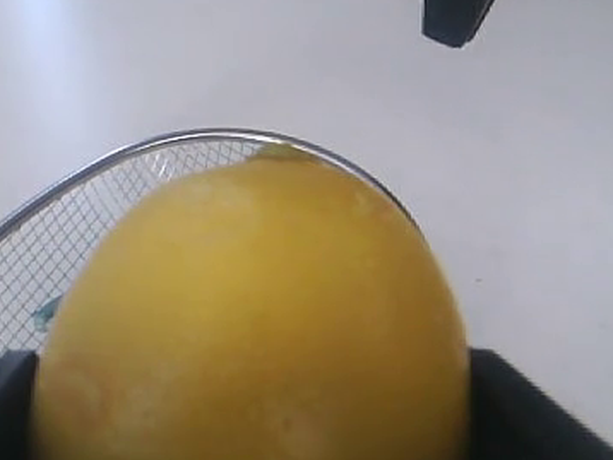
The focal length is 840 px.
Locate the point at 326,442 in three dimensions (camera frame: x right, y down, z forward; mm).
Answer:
(2, 22, 88)

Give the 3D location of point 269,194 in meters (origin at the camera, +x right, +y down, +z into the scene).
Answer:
(-0.004, -0.004, 0.100)

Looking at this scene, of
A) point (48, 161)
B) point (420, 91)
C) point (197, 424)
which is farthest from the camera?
point (420, 91)

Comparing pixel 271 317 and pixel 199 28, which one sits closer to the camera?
pixel 271 317

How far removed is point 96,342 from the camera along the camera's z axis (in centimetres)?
9.3

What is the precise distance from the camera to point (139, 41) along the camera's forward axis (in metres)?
0.586

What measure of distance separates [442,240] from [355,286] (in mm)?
396

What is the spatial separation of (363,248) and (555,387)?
0.351 meters

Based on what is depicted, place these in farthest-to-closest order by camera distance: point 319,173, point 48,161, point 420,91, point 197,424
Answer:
point 420,91, point 48,161, point 319,173, point 197,424

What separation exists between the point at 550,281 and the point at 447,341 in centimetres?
38.2

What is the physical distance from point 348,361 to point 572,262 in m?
0.411

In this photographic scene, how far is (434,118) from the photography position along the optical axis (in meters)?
0.551

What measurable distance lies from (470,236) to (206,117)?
0.181m

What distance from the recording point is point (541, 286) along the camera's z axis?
1.524 feet

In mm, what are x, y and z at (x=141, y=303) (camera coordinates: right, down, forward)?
(-18, 8, 93)

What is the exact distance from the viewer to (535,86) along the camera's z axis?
1.904 ft

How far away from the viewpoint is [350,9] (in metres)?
0.630

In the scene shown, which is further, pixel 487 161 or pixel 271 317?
pixel 487 161

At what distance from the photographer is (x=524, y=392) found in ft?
0.342

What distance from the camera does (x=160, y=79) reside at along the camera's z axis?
0.559m

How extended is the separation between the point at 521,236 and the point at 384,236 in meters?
0.403

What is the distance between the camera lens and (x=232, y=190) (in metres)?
0.100
